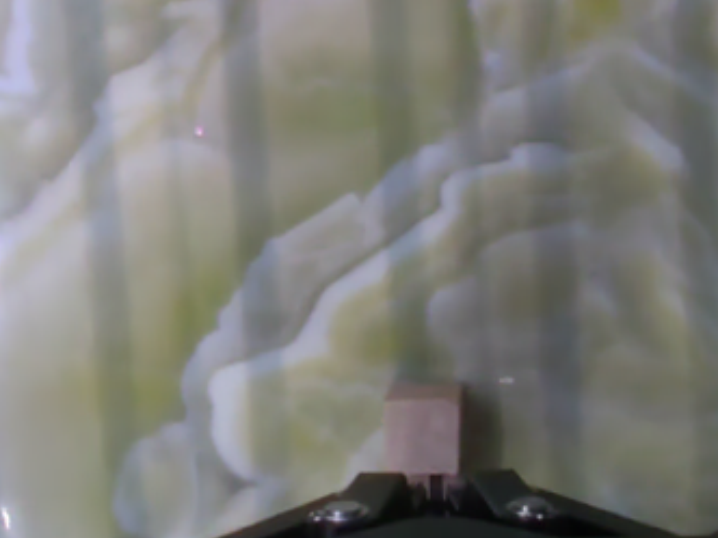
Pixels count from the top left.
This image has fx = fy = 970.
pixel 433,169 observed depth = 25.7 centimetres.
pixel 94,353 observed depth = 27.3 centimetres.
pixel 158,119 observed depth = 26.3 centimetres.
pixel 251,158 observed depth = 26.1 centimetres.
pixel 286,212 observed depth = 26.2 centimetres.
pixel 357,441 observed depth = 26.9 centimetres.
